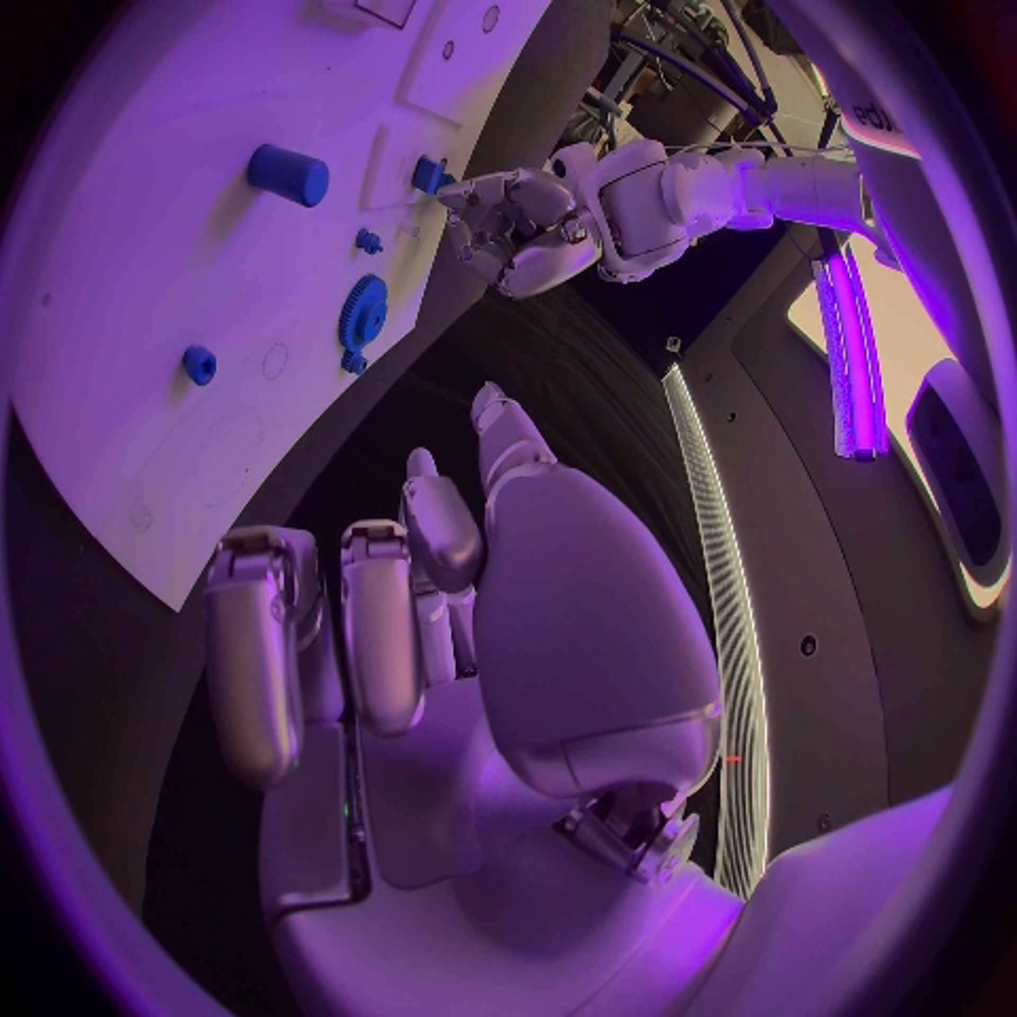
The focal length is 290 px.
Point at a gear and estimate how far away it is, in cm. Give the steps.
Location: (365, 314)
Edges: (345, 350), (381, 280)
Size in the image = √((381 − 345)² + (350 − 280)²) = 79 px
Actual size ≈ 6.1 cm
Distance = focal length × actual size / size in the image = 290 × 6.1 / 79 = 22.4 cm
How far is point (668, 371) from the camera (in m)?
2.464
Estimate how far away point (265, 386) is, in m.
0.157
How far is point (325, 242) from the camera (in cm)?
13.9
